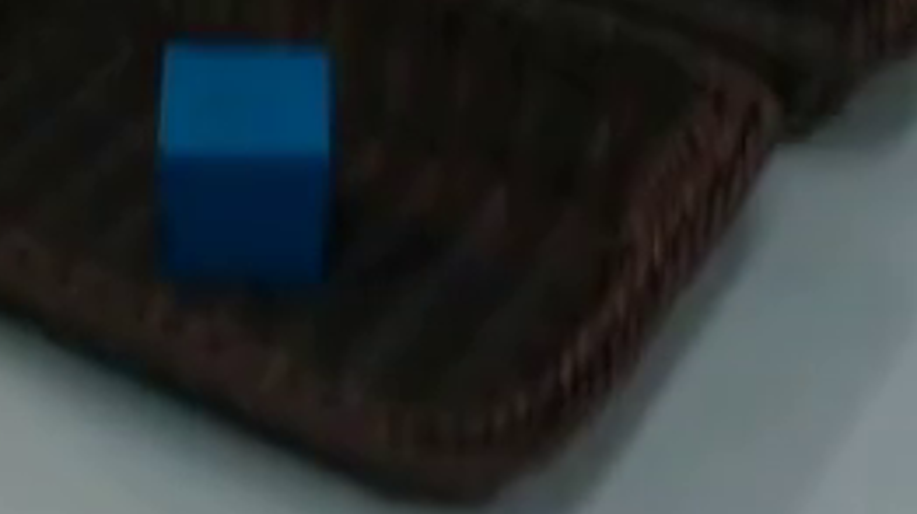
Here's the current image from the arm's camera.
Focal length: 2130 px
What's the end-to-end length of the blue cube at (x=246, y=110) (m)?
Around 0.069 m
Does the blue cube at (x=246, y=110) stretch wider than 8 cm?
Nope
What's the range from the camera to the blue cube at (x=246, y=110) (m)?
Around 0.608 m
